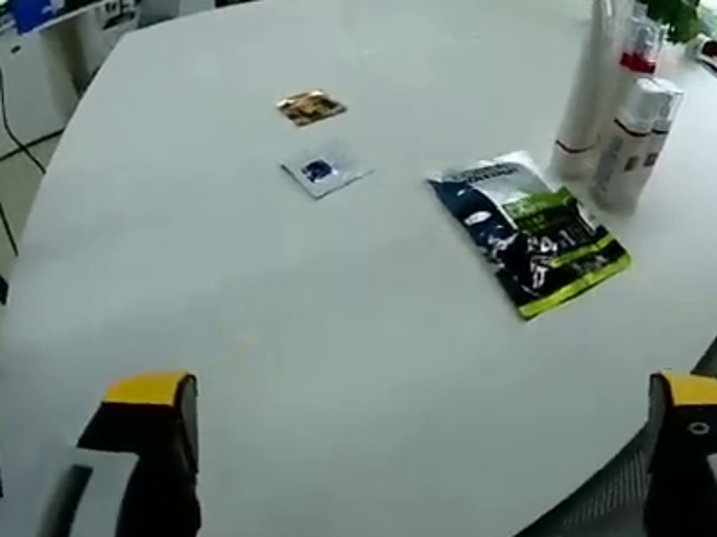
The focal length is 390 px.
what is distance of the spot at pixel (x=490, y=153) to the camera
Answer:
Somewhere near 14 in.
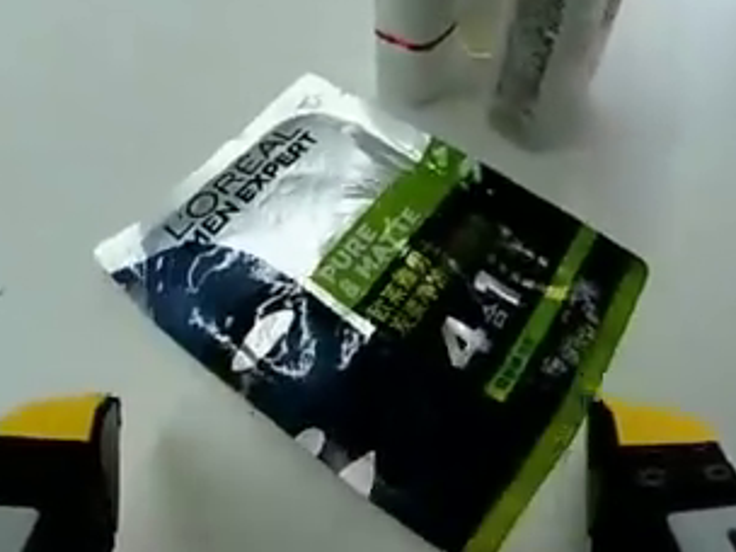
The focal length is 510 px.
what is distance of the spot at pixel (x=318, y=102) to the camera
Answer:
Somewhere near 8 in.
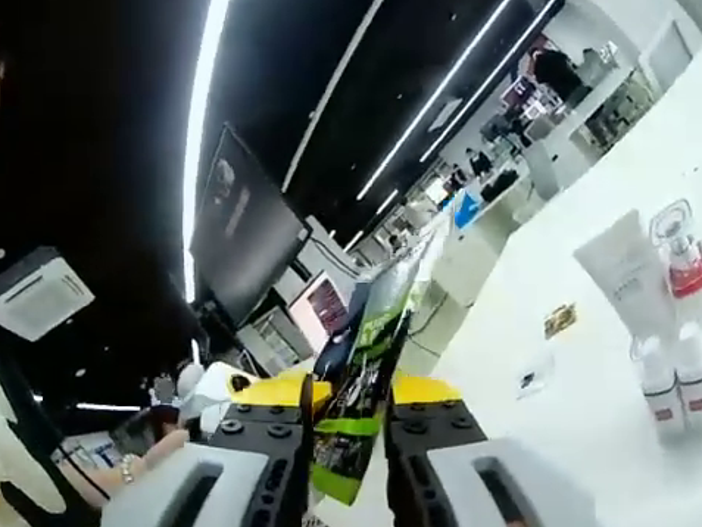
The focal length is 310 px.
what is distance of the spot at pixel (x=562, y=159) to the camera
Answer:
Somewhere near 70 in.
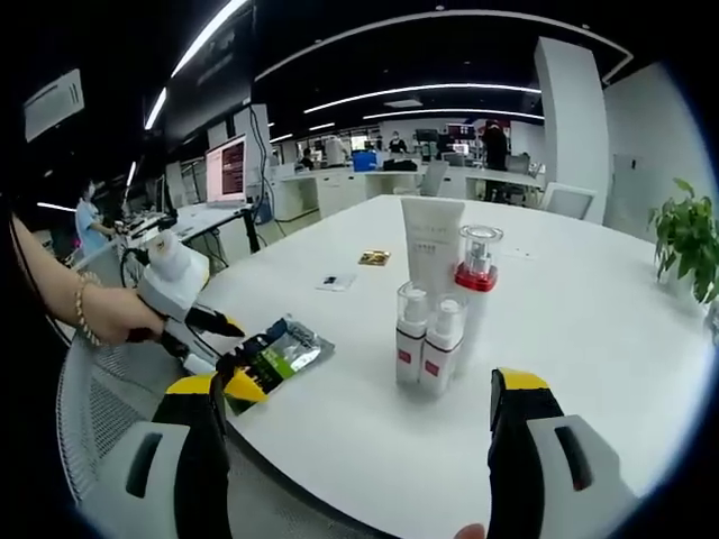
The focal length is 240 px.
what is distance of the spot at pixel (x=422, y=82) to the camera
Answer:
Somewhere near 142 in.
